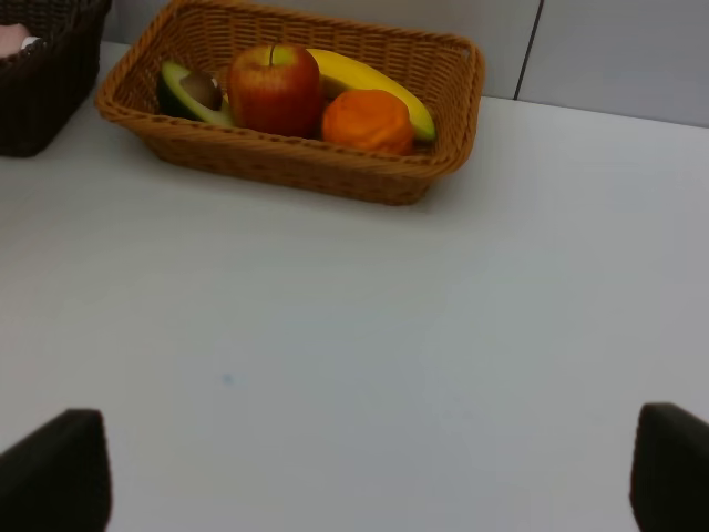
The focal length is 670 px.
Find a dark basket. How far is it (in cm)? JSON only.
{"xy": [44, 78], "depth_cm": 53.1}
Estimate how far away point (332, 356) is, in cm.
45.5
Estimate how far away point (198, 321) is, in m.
0.468
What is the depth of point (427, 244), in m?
0.533
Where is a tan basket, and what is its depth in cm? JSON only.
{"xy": [277, 166], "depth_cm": 53.5}
